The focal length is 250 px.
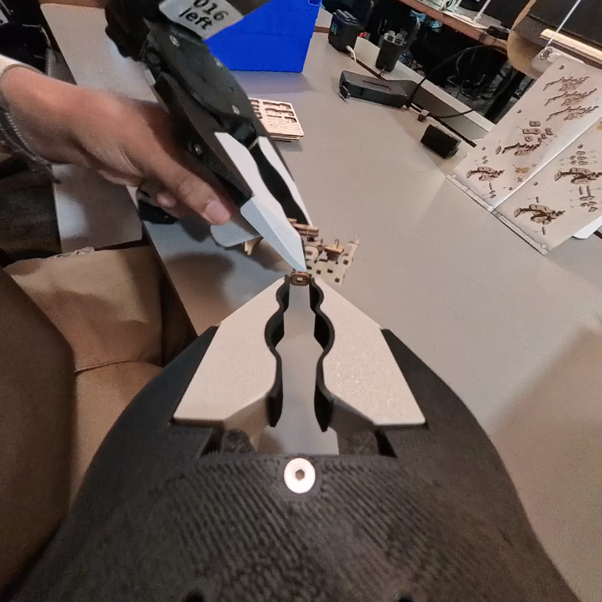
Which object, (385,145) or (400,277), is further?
(385,145)

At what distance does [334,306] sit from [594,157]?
419 mm

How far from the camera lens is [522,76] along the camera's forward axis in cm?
145.1

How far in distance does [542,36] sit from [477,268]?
31.8 cm

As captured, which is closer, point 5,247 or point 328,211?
point 328,211

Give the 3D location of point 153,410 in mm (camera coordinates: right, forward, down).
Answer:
(-38, 65, 28)

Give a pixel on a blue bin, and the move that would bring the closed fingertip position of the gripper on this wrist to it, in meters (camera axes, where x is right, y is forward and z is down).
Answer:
(270,39), offset (-0.051, 0.269, -0.423)

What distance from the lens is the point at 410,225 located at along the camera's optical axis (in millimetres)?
310

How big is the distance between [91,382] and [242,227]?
175 millimetres

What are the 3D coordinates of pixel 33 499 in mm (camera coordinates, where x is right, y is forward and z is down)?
(-143, 135, 106)

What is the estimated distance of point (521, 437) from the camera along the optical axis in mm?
194

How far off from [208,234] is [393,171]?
0.945ft

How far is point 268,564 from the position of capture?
4.0 cm

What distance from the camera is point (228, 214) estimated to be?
17.1cm

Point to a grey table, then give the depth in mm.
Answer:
(423, 277), 267 mm

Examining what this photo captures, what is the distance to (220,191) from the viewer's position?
0.165 meters

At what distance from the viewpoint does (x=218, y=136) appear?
0.485 feet

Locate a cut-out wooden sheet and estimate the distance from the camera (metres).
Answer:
(335, 264), 0.186 metres

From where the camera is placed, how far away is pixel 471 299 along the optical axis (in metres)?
0.263
